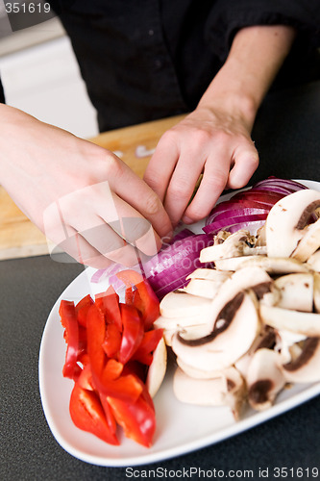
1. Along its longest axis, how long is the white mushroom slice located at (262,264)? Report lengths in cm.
6.0 centimeters
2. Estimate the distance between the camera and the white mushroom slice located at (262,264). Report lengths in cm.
44.6 centimeters
